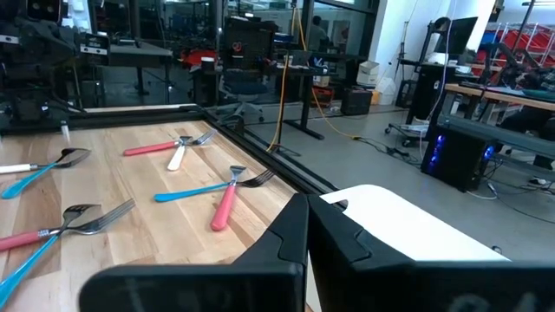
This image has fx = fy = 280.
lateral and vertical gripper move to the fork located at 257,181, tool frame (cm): left 5.4, then down 15.4
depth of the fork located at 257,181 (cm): 48.2
